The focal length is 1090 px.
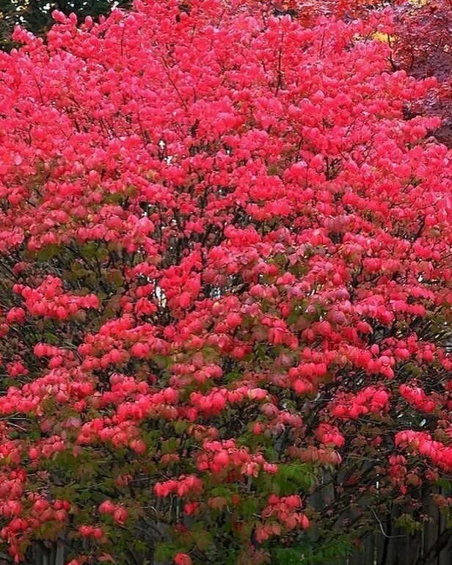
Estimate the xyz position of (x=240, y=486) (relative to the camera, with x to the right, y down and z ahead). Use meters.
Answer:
(0.08, 1.09, 5.74)

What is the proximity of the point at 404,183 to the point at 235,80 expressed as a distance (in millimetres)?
1137

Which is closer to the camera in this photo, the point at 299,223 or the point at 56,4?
the point at 299,223

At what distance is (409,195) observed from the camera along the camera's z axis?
19.1 ft

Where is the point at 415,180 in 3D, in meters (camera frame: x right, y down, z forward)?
(1.02, -0.55, 5.97)

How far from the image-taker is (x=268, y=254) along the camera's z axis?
17.5 feet

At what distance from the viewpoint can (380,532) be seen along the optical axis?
24.4 ft

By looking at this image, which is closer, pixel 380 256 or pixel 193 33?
pixel 380 256

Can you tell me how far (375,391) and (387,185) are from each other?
1097 millimetres

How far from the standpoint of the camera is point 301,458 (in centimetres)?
536

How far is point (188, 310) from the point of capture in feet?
18.2

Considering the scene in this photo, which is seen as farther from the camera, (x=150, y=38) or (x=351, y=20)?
(x=351, y=20)

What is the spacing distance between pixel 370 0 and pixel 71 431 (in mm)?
4985

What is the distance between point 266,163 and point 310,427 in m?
1.45

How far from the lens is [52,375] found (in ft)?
17.2

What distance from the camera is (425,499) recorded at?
294 inches

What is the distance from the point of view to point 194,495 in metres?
5.27

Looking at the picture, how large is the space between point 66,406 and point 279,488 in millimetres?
1166

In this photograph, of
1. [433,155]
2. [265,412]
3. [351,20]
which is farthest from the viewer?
[351,20]

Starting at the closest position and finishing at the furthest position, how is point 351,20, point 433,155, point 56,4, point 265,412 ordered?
point 265,412 < point 433,155 < point 351,20 < point 56,4

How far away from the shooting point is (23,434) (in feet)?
19.1

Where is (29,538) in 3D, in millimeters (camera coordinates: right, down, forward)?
(-1086, 1415, 5914)

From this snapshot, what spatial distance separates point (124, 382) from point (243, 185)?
48.3 inches
